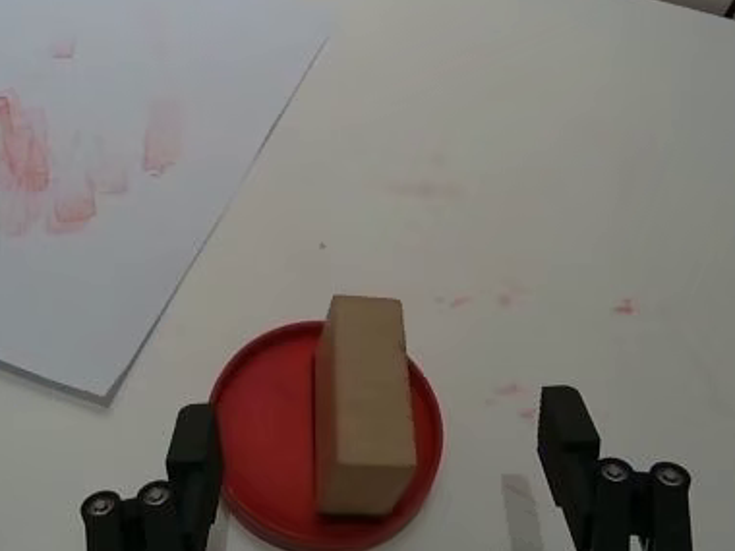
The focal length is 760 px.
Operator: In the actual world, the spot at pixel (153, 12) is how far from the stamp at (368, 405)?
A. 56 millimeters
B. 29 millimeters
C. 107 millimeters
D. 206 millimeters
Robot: D.
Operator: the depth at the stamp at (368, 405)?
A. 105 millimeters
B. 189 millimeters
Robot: B.
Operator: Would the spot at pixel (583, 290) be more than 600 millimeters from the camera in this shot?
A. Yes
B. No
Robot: B.
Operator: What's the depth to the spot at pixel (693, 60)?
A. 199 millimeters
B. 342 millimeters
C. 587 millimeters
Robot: B.
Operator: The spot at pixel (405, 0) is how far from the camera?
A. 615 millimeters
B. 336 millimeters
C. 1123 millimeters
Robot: B.
